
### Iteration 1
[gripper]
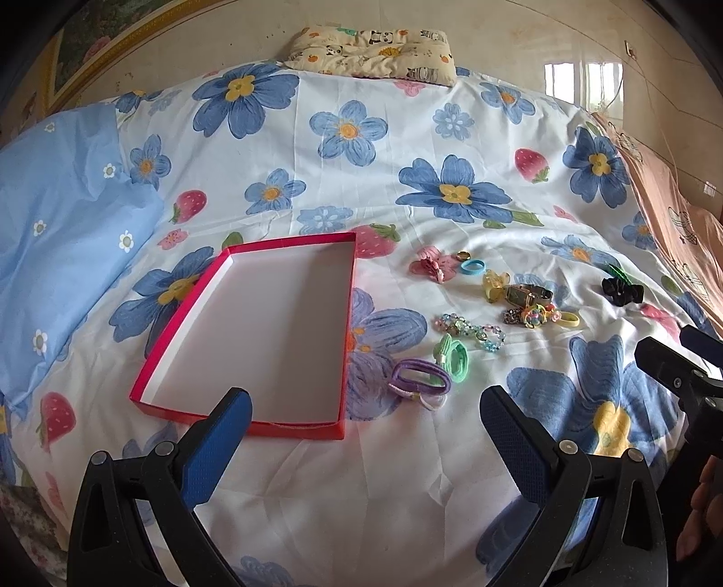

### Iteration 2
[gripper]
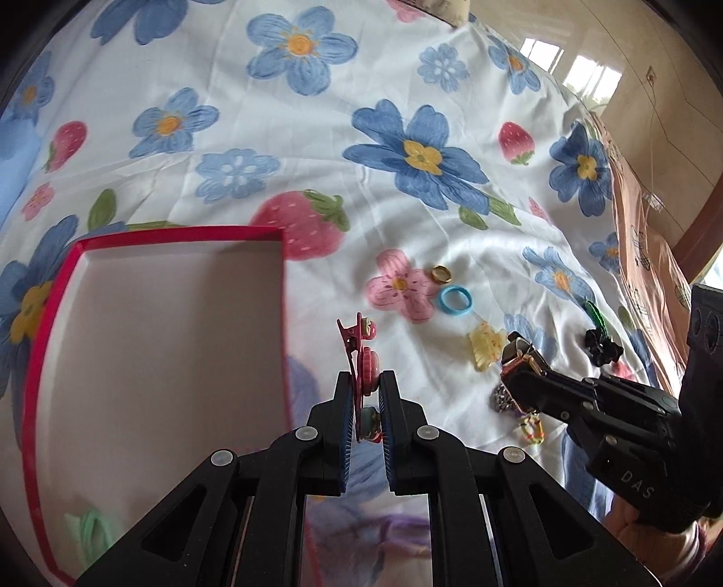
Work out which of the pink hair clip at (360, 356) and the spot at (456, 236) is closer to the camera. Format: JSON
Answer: {"estimate": "pink hair clip at (360, 356)"}
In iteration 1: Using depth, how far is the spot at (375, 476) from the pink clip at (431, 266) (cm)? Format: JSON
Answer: {"estimate_cm": 30}
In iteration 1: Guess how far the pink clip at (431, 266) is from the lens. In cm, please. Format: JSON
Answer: {"estimate_cm": 39}
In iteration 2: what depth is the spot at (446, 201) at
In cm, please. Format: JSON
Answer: {"estimate_cm": 38}
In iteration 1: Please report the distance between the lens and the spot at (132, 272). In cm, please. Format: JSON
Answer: {"estimate_cm": 44}
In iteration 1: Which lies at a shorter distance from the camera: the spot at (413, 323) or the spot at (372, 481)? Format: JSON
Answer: {"estimate": "spot at (372, 481)"}
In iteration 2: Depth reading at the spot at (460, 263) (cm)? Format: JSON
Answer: {"estimate_cm": 29}
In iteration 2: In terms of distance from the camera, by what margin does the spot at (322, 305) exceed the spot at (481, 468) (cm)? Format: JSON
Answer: {"estimate_cm": 16}
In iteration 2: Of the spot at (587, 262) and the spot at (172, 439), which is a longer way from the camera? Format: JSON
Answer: {"estimate": "spot at (587, 262)"}
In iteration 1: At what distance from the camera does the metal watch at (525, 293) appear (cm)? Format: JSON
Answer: {"estimate_cm": 30}
